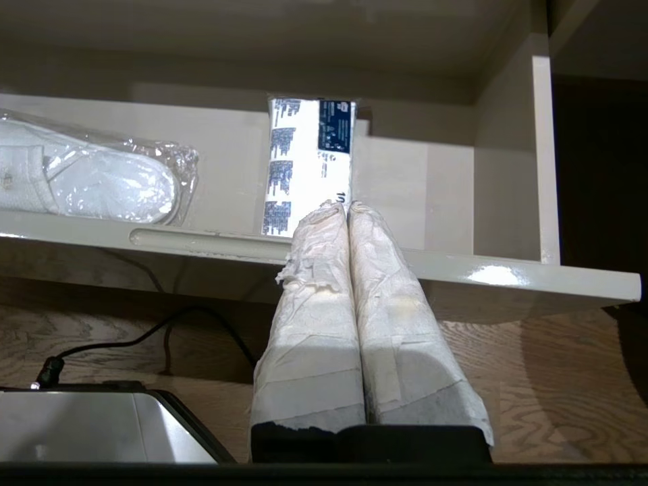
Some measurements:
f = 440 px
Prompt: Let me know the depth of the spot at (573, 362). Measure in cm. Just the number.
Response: 86.3

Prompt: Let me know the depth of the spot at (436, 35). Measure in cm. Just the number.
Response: 48.8

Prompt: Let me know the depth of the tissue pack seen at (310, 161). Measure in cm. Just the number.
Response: 48.8

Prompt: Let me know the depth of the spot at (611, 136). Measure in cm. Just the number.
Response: 99.8

